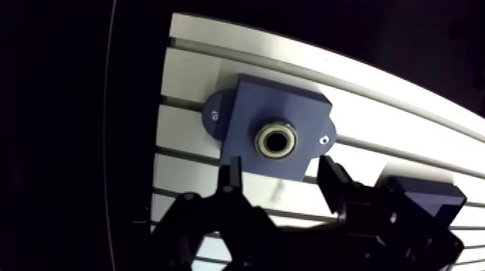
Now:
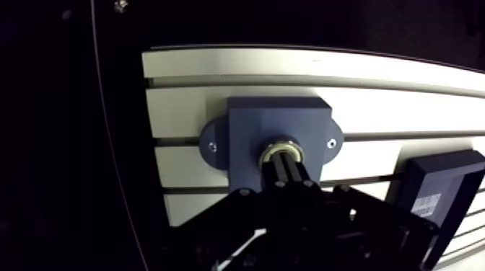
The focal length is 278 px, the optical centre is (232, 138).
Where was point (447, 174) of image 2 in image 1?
[425, 198]
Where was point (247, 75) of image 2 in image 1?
[262, 57]
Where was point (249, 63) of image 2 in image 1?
[267, 46]
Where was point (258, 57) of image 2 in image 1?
[276, 43]
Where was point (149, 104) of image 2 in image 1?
[166, 62]
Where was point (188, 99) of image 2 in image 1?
[203, 66]
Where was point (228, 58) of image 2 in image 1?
[249, 37]
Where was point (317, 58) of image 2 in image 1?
[329, 58]
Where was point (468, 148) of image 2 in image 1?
[449, 182]
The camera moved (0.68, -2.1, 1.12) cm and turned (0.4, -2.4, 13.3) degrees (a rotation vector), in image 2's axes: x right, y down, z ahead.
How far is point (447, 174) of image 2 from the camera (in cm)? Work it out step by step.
Same point in image 1: (425, 198)
Lens distortion: too large to triangulate
Estimated depth ≈ 22.2 cm
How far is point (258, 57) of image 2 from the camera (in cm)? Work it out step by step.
Same point in image 1: (276, 43)
Lens distortion: too large to triangulate
Estimated depth ≈ 19.6 cm
